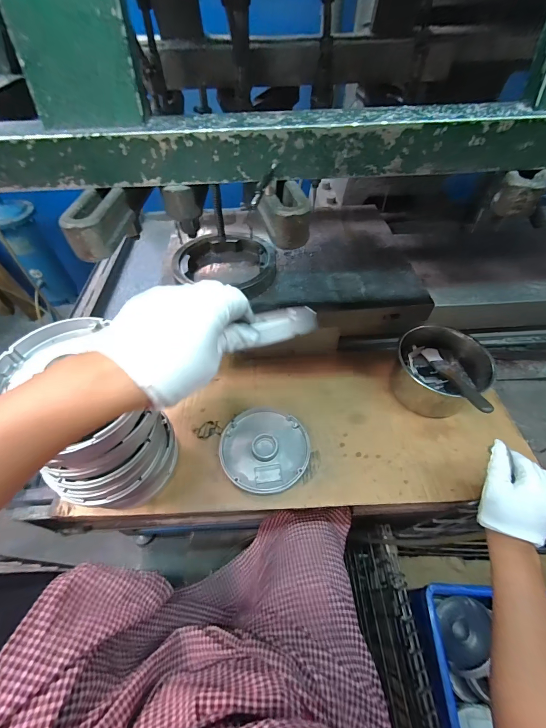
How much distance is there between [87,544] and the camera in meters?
1.113

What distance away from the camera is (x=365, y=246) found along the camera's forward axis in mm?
558

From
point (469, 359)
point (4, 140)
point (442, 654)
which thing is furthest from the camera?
point (442, 654)

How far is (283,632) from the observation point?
1.429ft

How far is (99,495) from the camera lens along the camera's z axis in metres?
0.362

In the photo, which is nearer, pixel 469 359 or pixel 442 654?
pixel 469 359

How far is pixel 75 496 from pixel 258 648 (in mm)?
315

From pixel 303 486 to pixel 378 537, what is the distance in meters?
0.423

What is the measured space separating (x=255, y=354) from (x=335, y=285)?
0.212 m

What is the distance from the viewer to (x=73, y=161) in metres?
0.225

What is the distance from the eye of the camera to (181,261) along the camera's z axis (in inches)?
19.57

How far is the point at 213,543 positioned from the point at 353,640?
0.682 meters

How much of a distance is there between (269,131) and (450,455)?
1.688 ft

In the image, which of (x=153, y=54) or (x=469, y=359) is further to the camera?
(x=469, y=359)

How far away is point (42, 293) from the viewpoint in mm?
1484

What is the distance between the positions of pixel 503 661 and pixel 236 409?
1.469ft

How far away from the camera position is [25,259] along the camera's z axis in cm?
140.4

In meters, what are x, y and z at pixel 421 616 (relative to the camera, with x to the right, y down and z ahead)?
(0.336, 0.570, 0.700)

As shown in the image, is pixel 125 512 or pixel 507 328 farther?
pixel 507 328

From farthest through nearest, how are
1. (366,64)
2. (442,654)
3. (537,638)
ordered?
1. (442,654)
2. (366,64)
3. (537,638)

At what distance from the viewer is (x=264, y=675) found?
390mm

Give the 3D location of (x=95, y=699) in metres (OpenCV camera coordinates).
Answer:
(-0.201, 0.380, 0.351)

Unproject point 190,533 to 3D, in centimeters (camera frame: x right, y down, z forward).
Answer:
(-27.6, 56.5, 103.6)
